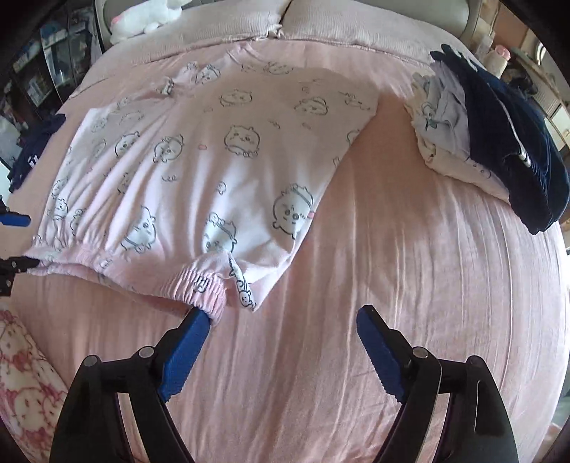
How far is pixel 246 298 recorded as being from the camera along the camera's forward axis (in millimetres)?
136

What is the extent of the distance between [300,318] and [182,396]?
0.112 m

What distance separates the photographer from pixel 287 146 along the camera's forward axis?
184mm

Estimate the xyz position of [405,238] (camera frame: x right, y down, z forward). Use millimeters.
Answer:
(101, -4, 166)

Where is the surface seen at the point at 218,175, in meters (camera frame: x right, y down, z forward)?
(-0.055, -0.055, 0.170)

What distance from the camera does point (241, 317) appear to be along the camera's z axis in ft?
0.483

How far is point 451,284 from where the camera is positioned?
5.93 inches

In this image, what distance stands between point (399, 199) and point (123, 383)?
0.227 m

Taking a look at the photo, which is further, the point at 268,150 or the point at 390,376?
the point at 268,150

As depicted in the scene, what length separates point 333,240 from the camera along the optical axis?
166 mm

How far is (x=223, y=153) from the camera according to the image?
0.178 metres

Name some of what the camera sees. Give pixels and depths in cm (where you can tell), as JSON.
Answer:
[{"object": "white soft toy", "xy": [142, 16]}, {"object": "pink bed", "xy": [410, 285], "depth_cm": 15.2}]

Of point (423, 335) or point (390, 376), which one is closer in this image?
point (390, 376)

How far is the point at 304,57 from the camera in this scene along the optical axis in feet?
0.903

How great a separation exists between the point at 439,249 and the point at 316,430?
0.181 m

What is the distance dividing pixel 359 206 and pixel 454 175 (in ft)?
0.432

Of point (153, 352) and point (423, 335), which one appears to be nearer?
point (153, 352)

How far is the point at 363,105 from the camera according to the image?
218mm
